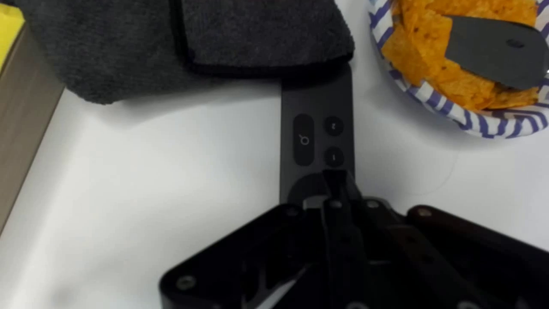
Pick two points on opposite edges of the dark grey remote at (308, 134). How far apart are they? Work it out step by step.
Actual size: about 4.6 cm
Edges: (280, 134), (354, 135)
Size in the image = sqrt((354 - 280)^2 + (135 - 134)^2) = 74 px
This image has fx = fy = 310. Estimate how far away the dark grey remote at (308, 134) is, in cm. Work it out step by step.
Distance = focal length * actual size / size in the image = 310 * 4.6 / 74 = 19.3 cm
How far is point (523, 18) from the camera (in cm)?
22.0
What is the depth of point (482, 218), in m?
0.208
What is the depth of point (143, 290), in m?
0.165
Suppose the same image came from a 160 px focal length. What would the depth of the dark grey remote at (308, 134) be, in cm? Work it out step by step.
Distance = focal length * actual size / size in the image = 160 * 4.6 / 74 = 9.9 cm
